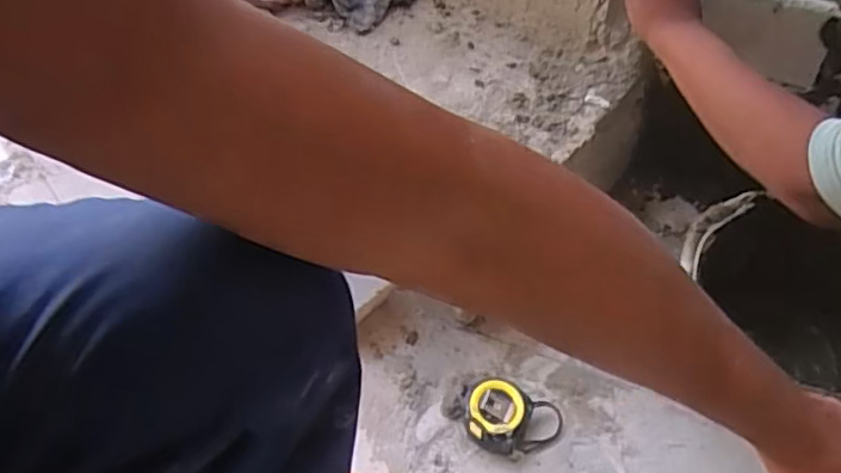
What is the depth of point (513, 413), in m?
0.73
